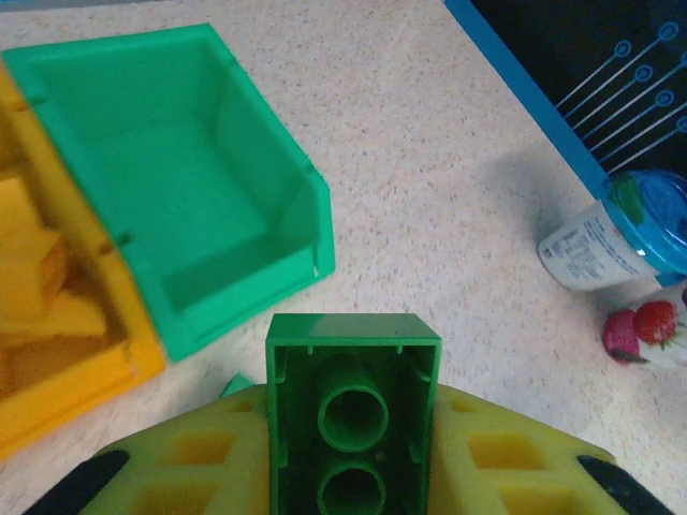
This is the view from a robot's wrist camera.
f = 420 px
farther of the point at 154,284 and the green bin at 306,231	the green bin at 306,231
sensor-to-point at 355,322 distance	0.087 meters
the point at 195,277 z distance from camera	0.279 meters
